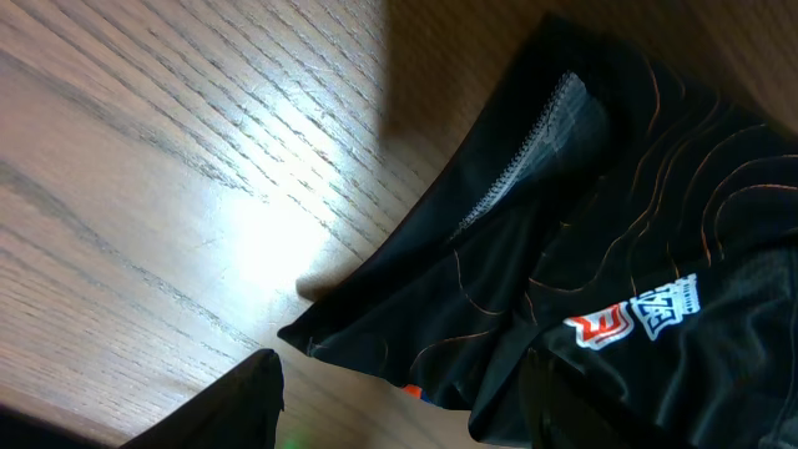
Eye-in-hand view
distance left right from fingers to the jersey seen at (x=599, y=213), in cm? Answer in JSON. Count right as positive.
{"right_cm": 6.9}
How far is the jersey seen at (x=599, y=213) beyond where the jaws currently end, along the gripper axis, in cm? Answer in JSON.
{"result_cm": 5.6}
